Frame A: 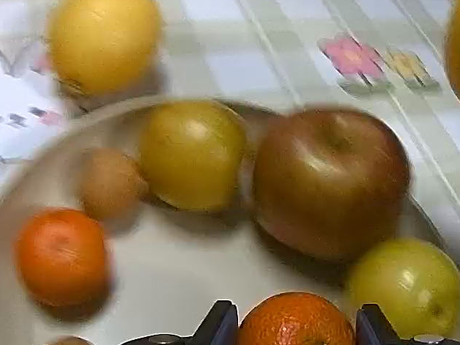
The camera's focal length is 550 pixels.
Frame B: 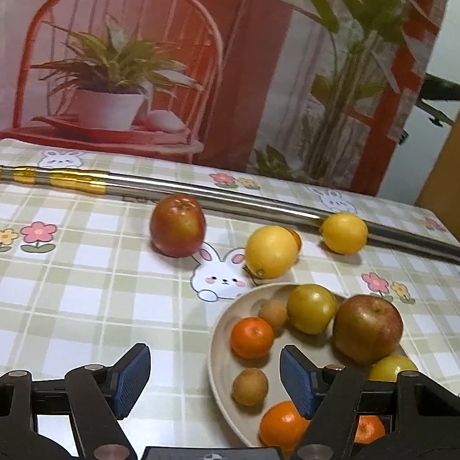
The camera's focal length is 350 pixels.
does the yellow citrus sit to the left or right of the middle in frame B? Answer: right
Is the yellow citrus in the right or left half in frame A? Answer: left
